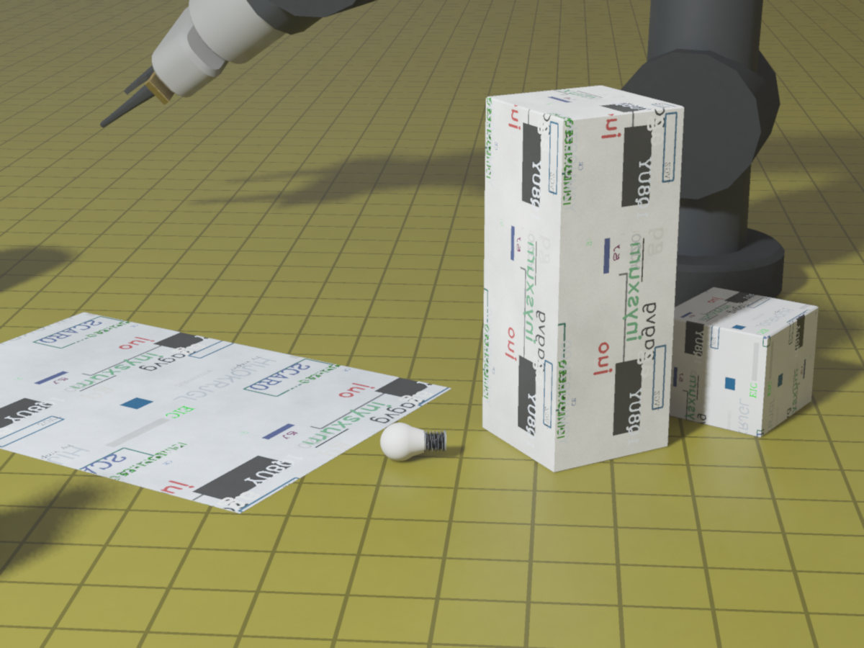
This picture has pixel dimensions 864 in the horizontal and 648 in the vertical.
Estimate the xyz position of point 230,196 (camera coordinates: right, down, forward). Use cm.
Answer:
(-18.2, -11.5, 145.5)

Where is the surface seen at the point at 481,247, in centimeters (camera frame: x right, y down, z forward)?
(3.9, -6.1, 128.9)

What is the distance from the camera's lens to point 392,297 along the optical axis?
1.160 m

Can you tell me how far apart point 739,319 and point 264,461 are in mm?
279

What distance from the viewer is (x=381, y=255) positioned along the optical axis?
1264 mm

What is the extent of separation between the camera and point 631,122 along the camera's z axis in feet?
2.685

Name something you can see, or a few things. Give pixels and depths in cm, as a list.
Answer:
- bulb [410,441]: 86.3 cm
- box [741,360]: 89.8 cm

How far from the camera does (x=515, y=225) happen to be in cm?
85.2

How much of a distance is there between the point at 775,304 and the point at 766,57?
1.371 meters

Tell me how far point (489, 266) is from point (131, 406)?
0.767ft

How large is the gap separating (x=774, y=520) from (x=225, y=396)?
0.342 m

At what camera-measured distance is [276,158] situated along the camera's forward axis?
5.281ft

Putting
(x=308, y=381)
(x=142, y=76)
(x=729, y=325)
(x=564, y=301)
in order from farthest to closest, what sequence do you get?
1. (x=142, y=76)
2. (x=308, y=381)
3. (x=729, y=325)
4. (x=564, y=301)

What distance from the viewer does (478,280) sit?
3.937 feet

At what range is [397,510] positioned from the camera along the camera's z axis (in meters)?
0.811

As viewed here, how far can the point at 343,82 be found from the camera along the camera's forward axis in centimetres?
204.0

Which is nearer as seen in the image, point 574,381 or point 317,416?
point 574,381

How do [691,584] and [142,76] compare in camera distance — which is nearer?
[691,584]
